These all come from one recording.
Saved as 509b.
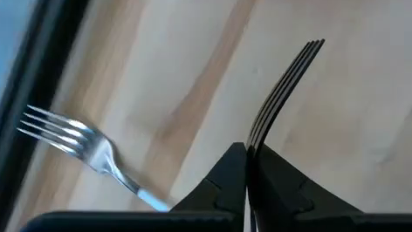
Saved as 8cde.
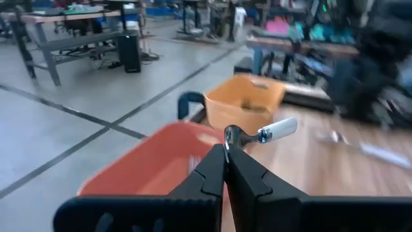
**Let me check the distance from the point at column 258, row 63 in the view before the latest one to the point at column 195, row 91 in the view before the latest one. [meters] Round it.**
The direct distance between the point at column 258, row 63 in the view before the latest one and the point at column 195, row 91 in the view before the latest one works out to 0.04 m.

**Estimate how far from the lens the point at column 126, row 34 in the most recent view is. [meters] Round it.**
The depth at the point at column 126, row 34 in the most recent view is 3.09 m.

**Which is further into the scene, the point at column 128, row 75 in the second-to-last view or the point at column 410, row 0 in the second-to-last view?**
Ranking the point at column 128, row 75 in the second-to-last view and the point at column 410, row 0 in the second-to-last view by depth, the farther comes out as the point at column 128, row 75 in the second-to-last view.

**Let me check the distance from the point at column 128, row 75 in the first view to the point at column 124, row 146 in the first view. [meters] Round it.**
In the real scene, the point at column 128, row 75 in the first view and the point at column 124, row 146 in the first view are separated by 0.04 m, point to point.

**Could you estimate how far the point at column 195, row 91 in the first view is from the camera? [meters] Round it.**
The point at column 195, row 91 in the first view sits 0.15 m from the camera.

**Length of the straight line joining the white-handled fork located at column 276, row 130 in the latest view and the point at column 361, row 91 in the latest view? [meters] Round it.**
Measured point to point, the white-handled fork located at column 276, row 130 in the latest view and the point at column 361, row 91 in the latest view are 0.22 m apart.

